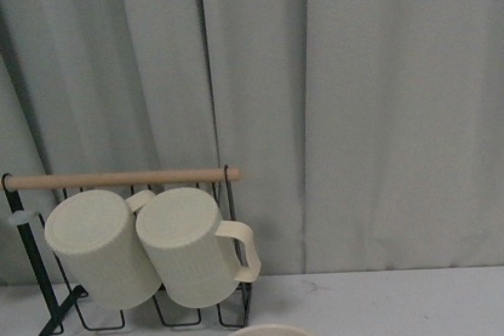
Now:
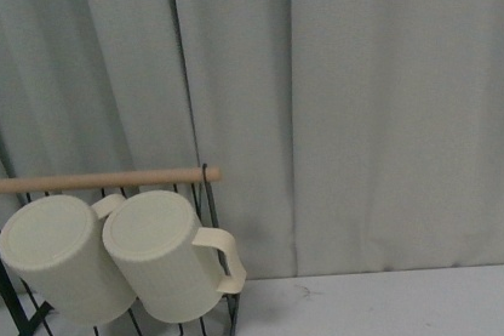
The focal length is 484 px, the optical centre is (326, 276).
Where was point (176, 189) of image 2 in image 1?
[199, 188]
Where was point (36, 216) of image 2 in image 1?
[78, 207]
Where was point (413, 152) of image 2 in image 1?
[414, 159]
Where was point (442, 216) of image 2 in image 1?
[441, 219]
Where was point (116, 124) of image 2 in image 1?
[147, 128]
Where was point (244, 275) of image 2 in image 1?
[259, 266]
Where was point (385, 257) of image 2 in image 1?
[388, 256]
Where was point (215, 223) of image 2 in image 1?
[233, 219]
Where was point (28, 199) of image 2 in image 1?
[65, 195]
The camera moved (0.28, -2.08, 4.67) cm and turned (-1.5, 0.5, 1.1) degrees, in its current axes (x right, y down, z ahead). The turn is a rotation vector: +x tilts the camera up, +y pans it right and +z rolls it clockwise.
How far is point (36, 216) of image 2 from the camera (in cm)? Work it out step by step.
Match in image 1: (78, 207)
Lens distortion: small
Without the rotation = (78, 207) rotated by (1.5, -0.5, -1.1) degrees = (70, 199)
Disparity in x = 70 - 36 = 34 px
Pixels from centre = 70 - 326 = -256 px
Depth = (focal length · move right - pixels from centre · move ahead) / disparity = (484 · 0.28 - (-256) · 4.67) / 34 = (135.52 - (-1195.52)) / 34 = 1331.04 / 34 = 39.1 cm
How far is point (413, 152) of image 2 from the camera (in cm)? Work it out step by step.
Match in image 1: (414, 159)
Lens distortion: small
Without the rotation = (414, 159) rotated by (1.5, -0.5, -1.1) degrees = (408, 144)
Disparity in y = 144 - 152 = -8 px, too small to triangulate
Depth by eye ≈ 50.8 cm
